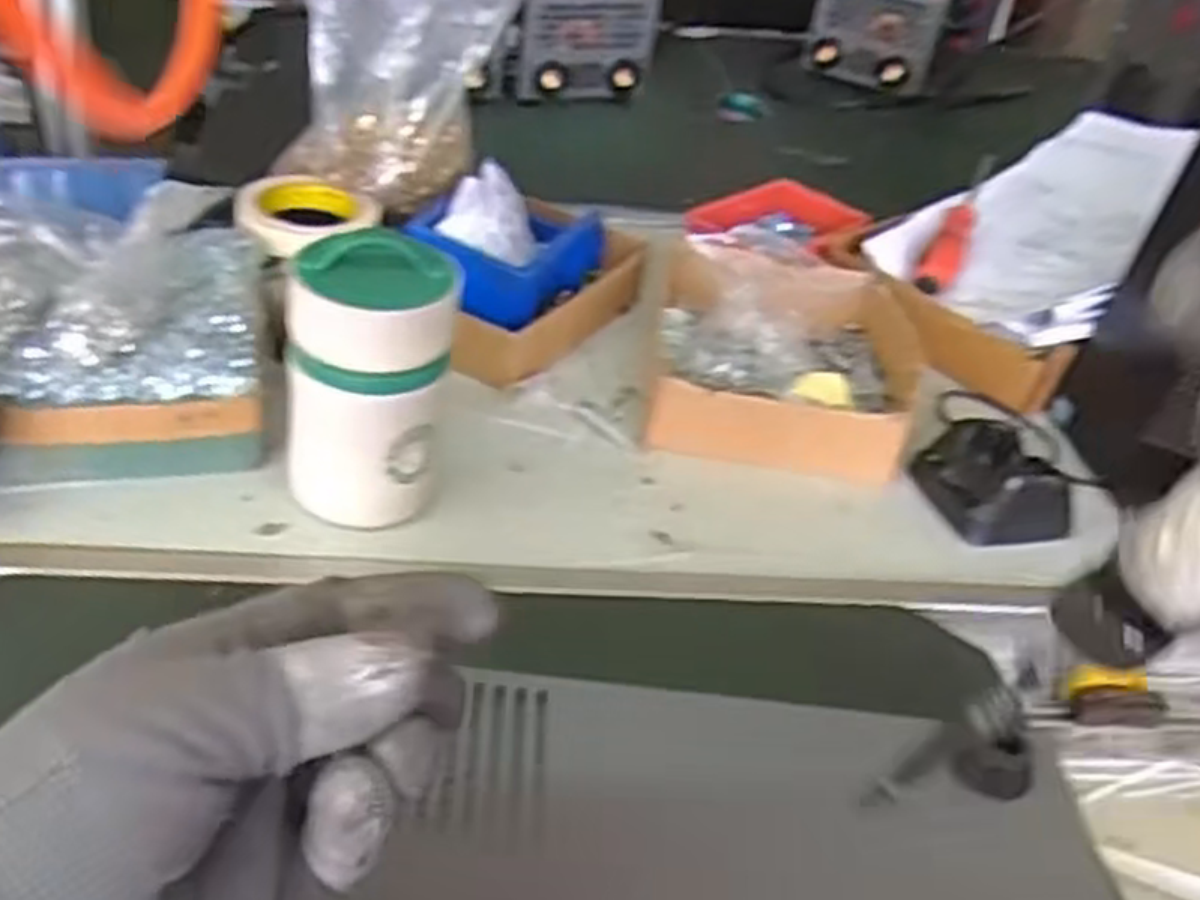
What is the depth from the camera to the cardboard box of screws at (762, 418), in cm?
84.3
